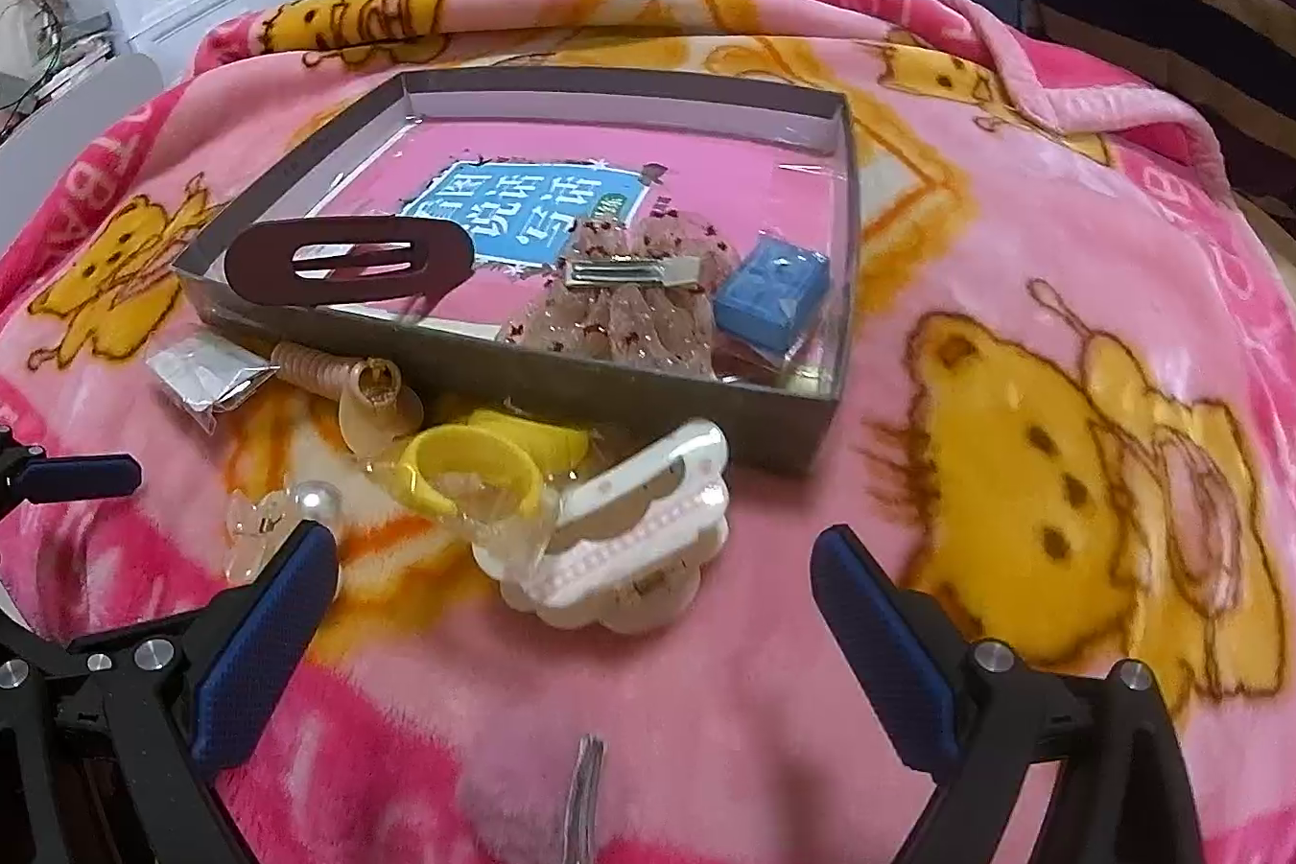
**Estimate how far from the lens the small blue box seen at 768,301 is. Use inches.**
7.6 in

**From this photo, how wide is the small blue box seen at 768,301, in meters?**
0.033 m

